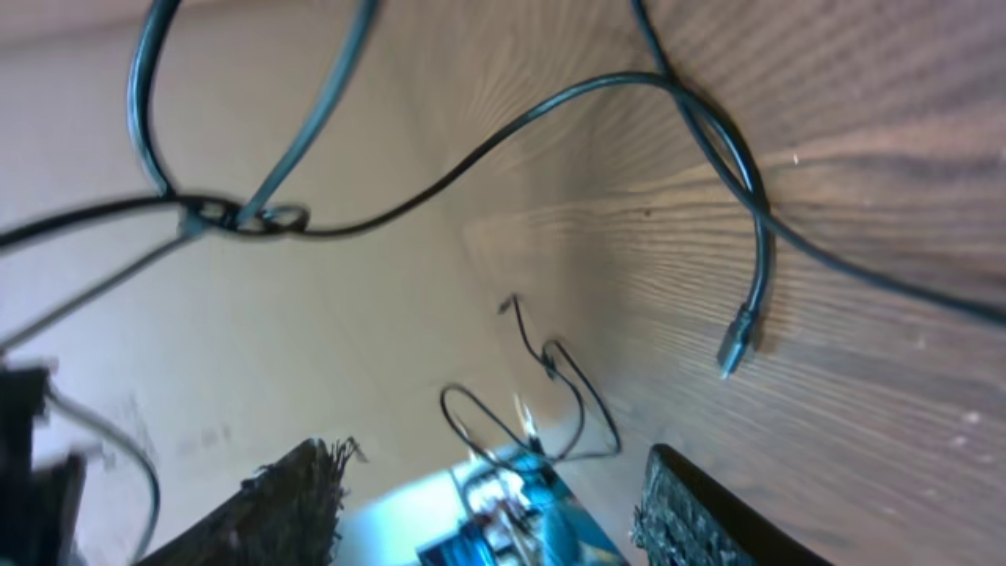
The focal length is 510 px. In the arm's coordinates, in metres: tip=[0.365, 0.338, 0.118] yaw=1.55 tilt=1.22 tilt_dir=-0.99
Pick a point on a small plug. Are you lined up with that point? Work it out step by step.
Small plug: pixel (739, 337)
Where the gripper would land if lowered vertically: (988, 244)
Error right in the image ≈ -0.030 m
Error up in the image ≈ -0.102 m
Image right, in the arm's axes = (cos(yaw), sin(yaw)) = (cos(1.55), sin(1.55)) = (0.021, 1.000)
Image up, in the arm's axes = (-sin(yaw), cos(yaw)) = (-1.000, 0.021)
Move = error right × image right + error up × image up = -0.030 × (0.021, 1.000) + (-0.102) × (-1.000, 0.021) = (0.101, -0.032) m
Target = tip + move = (0.365, 0.338) + (0.101, -0.032) = (0.466, 0.306) m
Length of the move = √(0.101² + (-0.032)²) = 0.106 m
Lined up (within 0.02 m)? 0.106 ≥ 0.02, so no
